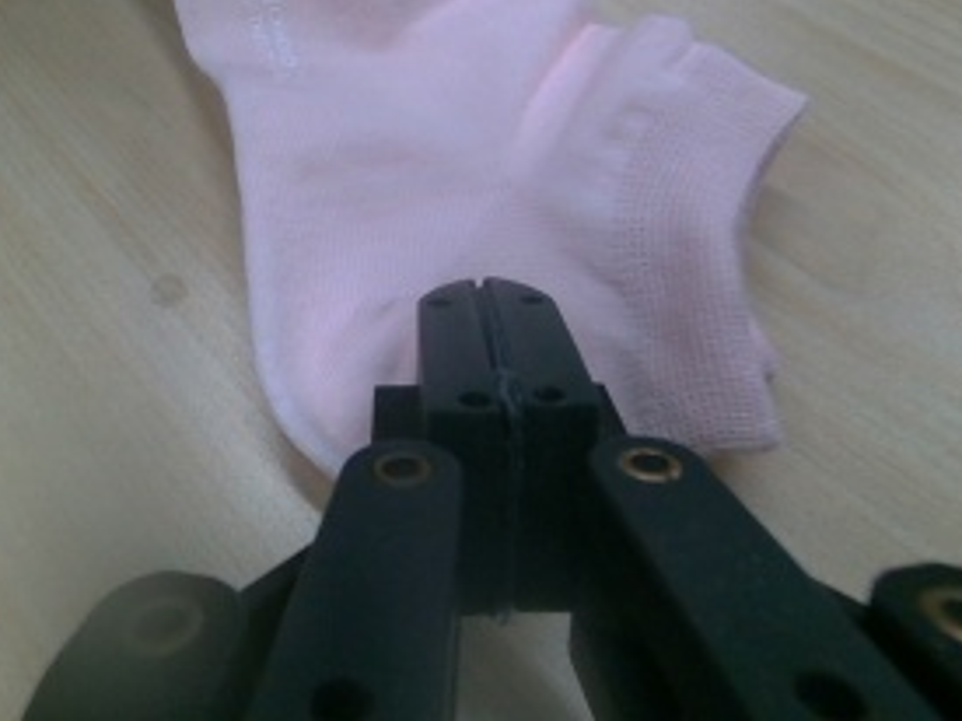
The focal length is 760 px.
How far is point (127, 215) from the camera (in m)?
0.136
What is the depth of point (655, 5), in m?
0.168
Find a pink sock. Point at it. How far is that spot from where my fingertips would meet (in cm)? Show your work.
Where the fingertips would meet: at (471, 344), depth ≈ 11.2 cm
Pink sock: at (481, 134), depth ≈ 12.4 cm
Forward = object depth - fingertip depth = 12.4 - 11.2 = 1.2 cm
Right of the fingertips ≈ 0.3 cm
Down from the fingertips ≈ -3.4 cm
Straight-line distance = √(forward² + right² + down²) = √(1.2² + 0.3² + (-3.4)²) = 3.6 cm
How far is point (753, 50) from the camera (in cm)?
15.9
